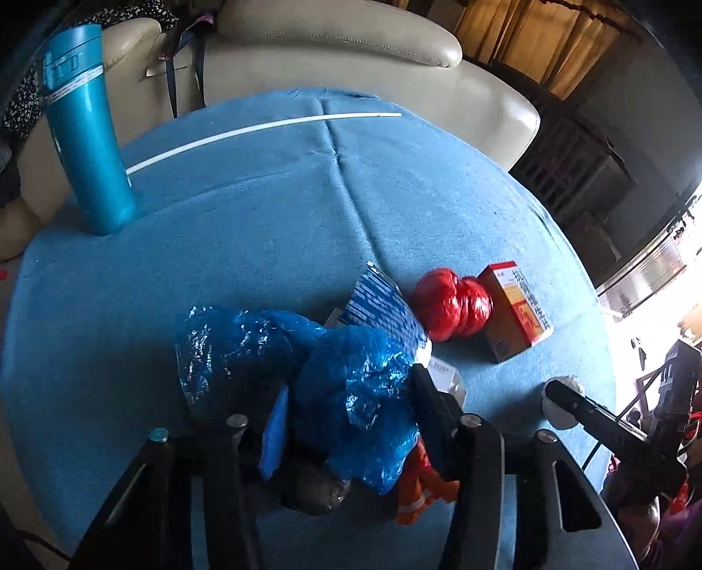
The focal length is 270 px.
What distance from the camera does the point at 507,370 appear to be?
0.21 meters

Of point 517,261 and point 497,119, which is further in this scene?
point 497,119

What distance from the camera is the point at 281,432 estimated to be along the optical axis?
82mm

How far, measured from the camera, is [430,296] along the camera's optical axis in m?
0.18

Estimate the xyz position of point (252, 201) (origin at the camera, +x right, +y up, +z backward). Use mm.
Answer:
(-98, 98, -242)

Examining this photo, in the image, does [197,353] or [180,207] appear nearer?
[197,353]

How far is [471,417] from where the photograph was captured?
7.4 centimetres

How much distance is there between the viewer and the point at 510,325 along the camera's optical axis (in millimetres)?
195

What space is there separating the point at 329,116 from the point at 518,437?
486 millimetres

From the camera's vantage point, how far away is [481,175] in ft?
1.32

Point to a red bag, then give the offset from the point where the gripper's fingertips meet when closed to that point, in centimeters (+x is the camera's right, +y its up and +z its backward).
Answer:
[453,303], offset (7.2, 3.3, -5.0)

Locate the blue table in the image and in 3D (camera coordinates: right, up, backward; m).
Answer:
(273, 245), at (-0.066, 0.047, -0.222)

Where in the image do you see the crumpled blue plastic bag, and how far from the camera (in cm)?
(360, 385), 9.8 cm

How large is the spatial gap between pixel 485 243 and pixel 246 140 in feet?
1.11

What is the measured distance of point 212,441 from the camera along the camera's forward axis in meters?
0.06

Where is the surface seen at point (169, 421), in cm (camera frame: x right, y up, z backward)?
(-11.9, -7.9, -13.4)

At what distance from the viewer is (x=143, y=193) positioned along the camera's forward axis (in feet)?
0.72

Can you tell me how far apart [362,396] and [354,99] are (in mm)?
572

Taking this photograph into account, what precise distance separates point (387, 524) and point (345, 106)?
0.60 m

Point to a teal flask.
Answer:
[86,132]

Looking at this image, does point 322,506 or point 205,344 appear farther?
point 205,344

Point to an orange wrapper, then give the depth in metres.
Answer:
[422,486], 0.133 metres
